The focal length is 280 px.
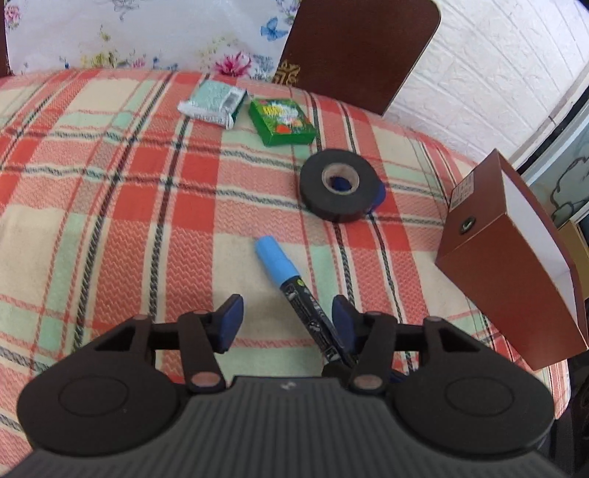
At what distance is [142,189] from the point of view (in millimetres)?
190

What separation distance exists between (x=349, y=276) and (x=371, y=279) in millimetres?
23

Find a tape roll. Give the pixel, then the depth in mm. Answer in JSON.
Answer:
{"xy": [339, 185], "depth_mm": 249}

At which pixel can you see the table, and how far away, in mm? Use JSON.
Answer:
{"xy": [110, 220], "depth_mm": 168}

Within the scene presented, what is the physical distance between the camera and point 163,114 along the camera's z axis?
9.37 inches

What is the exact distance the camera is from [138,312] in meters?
0.15

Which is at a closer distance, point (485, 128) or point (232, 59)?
point (232, 59)

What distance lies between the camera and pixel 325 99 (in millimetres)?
355

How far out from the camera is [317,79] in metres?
0.35

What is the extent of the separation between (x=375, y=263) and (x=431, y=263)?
0.08 metres

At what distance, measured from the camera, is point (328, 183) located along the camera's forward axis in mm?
247

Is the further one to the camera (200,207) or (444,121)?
(444,121)

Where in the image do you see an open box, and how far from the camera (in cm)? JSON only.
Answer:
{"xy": [515, 265], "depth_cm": 19.3}

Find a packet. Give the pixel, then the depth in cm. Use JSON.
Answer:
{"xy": [213, 103], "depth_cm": 23.8}

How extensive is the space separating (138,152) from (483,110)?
0.61 meters

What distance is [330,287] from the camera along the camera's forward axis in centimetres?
20.5

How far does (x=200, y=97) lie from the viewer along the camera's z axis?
0.24 m

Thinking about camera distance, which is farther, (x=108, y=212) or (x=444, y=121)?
(x=444, y=121)

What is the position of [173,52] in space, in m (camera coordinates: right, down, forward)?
(-0.152, -0.246, 0.284)

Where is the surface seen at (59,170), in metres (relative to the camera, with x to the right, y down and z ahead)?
(-0.193, -0.057, 0.168)

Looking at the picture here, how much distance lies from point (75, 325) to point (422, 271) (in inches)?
11.55
